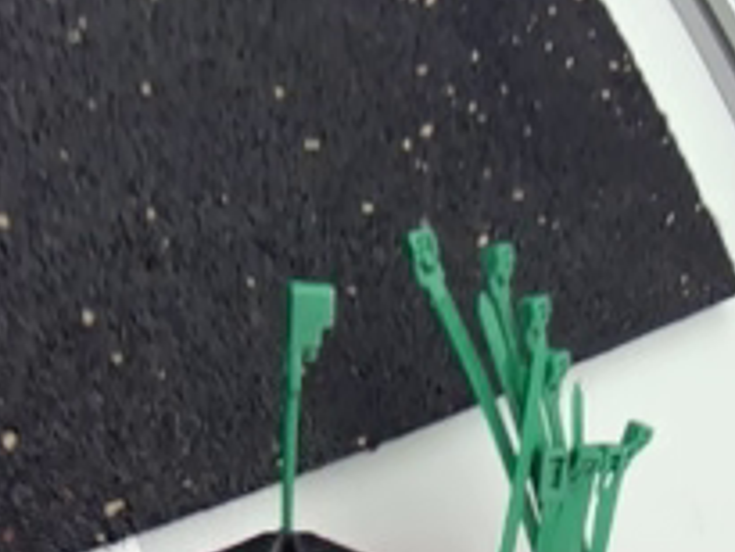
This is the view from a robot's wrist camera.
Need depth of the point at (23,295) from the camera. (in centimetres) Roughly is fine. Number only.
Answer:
24
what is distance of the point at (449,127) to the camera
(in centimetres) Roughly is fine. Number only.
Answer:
33
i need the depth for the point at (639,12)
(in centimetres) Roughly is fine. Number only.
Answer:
44
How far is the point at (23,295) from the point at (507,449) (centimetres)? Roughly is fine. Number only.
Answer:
15
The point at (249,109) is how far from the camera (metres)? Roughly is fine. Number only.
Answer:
0.30
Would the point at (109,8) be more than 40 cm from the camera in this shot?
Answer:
nope
